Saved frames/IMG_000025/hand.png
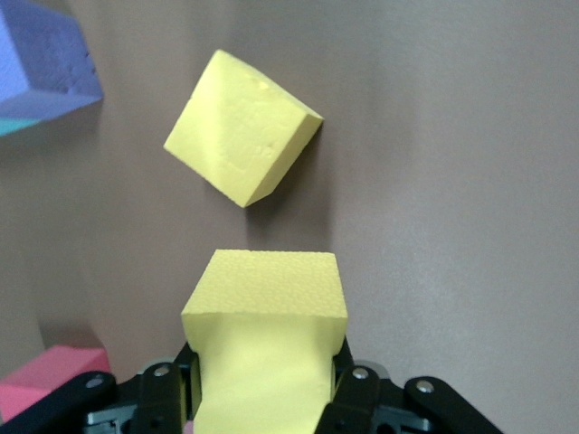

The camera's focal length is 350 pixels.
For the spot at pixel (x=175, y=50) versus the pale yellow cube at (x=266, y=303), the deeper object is the spot at pixel (x=175, y=50).
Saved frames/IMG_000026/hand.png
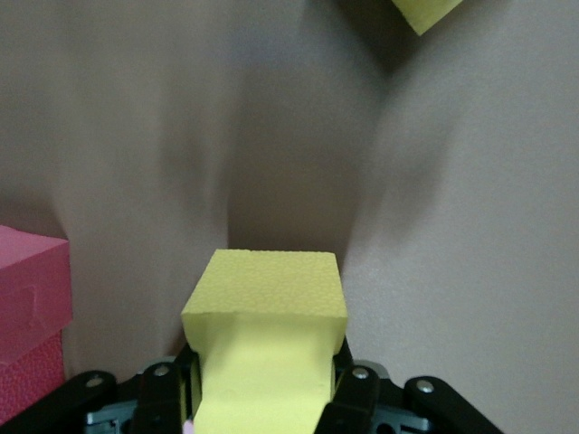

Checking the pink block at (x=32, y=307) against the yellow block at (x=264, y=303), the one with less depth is the yellow block.
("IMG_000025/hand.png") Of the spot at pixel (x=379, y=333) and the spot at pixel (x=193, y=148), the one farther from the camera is the spot at pixel (x=379, y=333).
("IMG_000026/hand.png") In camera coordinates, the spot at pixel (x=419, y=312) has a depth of 192 millimeters.
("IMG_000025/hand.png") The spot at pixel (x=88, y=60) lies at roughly 262 millimeters from the camera.
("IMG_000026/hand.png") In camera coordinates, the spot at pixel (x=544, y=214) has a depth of 168 millimeters.
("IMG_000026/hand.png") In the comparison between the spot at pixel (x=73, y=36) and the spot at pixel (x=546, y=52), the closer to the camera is the spot at pixel (x=546, y=52).
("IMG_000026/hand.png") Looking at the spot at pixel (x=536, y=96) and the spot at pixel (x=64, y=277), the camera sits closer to the spot at pixel (x=536, y=96).
